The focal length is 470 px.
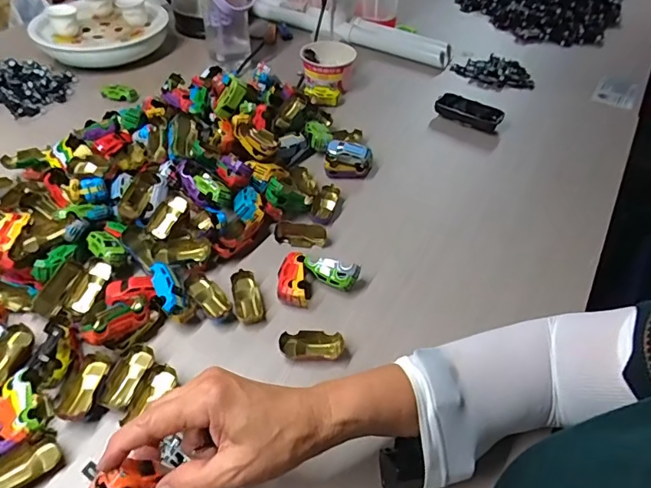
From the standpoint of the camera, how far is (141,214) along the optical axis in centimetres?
58.2

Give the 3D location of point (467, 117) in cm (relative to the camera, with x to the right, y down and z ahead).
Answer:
(22.2, -19.8, 72.6)

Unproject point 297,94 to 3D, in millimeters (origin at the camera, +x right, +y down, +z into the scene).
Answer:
(-44, -234, 726)

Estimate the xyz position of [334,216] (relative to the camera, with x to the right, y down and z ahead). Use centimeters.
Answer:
(1.2, -3.7, 62.3)

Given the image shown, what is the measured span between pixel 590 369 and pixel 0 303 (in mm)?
573

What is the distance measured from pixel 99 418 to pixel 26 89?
2.129 feet

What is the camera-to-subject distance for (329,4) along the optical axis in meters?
0.92

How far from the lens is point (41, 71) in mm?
821

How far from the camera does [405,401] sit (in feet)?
1.12

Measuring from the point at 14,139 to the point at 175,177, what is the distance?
322 millimetres

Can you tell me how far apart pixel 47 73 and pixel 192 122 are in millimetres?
367

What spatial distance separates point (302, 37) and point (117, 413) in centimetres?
83.0

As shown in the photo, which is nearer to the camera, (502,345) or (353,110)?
(502,345)

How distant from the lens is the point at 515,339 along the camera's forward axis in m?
0.40

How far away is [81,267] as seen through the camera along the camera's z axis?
1.723 feet

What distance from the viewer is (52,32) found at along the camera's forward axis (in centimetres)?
87.3

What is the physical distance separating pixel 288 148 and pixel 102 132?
26.6 centimetres

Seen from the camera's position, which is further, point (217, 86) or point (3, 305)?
point (217, 86)

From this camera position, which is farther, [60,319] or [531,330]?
[60,319]

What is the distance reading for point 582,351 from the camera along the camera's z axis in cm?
34.8

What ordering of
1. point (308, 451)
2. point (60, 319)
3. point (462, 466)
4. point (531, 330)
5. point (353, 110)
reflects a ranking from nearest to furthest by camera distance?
point (308, 451) < point (462, 466) < point (531, 330) < point (60, 319) < point (353, 110)

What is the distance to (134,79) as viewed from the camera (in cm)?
88.2

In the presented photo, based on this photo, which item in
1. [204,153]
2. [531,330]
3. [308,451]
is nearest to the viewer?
[308,451]
